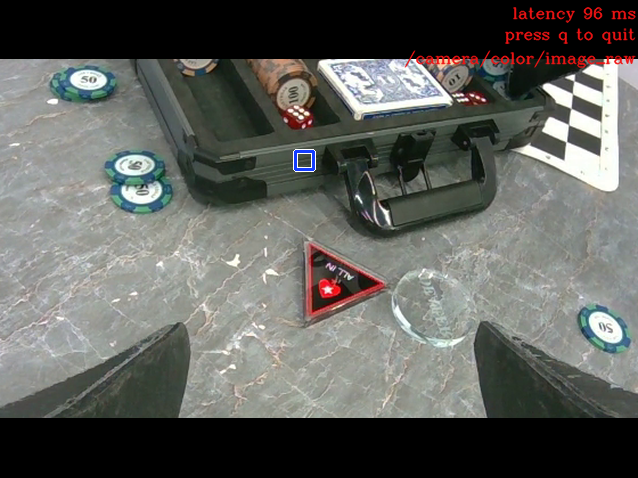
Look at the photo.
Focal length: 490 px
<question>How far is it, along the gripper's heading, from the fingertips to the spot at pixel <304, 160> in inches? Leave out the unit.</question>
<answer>7.7</answer>
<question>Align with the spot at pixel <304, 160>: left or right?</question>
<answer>left</answer>
